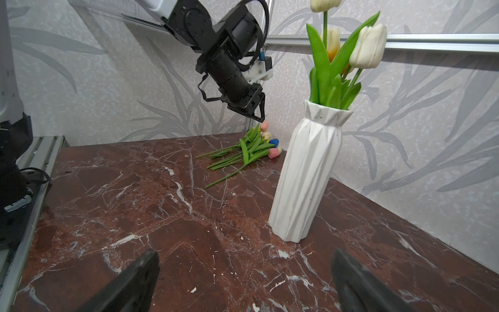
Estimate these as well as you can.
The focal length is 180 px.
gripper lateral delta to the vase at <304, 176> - Right: 0.102m
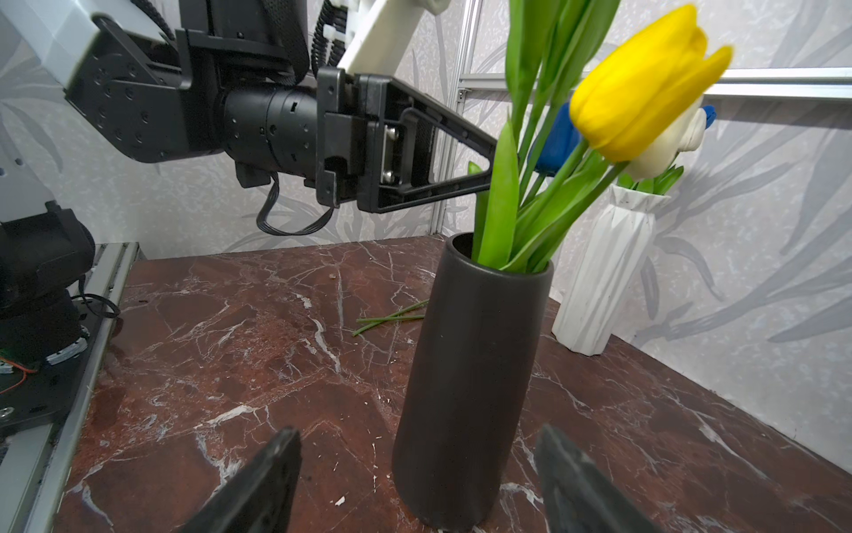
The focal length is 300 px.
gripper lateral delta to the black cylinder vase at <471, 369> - Right: 0.036m
